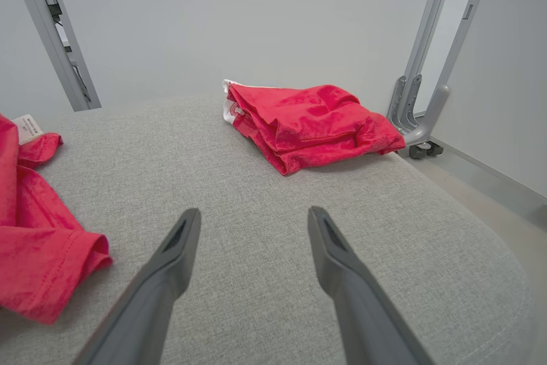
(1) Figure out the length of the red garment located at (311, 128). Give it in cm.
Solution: 19.2 centimeters
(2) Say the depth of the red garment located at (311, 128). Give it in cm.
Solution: 26.9 centimeters
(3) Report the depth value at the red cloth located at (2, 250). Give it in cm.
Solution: 15.2 centimeters
